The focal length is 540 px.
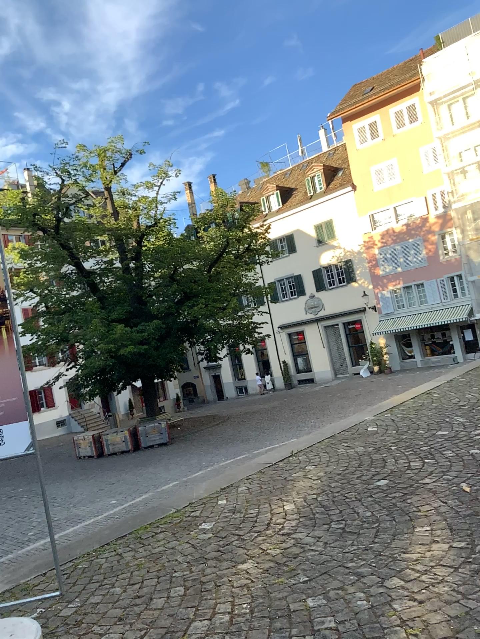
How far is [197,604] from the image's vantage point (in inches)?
106

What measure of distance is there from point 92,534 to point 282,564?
4.72 feet

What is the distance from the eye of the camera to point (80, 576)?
10.9ft

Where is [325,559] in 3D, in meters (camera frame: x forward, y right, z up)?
(2.93, 0.47, -1.35)

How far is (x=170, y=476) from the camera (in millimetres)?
4957

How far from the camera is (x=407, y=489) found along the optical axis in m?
3.77

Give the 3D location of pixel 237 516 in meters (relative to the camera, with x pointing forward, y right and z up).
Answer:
(3.88, -0.01, -1.48)

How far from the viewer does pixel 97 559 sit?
3.50m

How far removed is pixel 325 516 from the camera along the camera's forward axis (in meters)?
3.56

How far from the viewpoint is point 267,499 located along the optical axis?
4.13 metres

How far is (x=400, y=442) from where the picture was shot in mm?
4930

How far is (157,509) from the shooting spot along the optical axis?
427cm

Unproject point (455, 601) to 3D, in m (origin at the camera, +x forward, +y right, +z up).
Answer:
(2.35, 0.95, -1.27)

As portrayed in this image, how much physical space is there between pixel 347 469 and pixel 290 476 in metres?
0.49
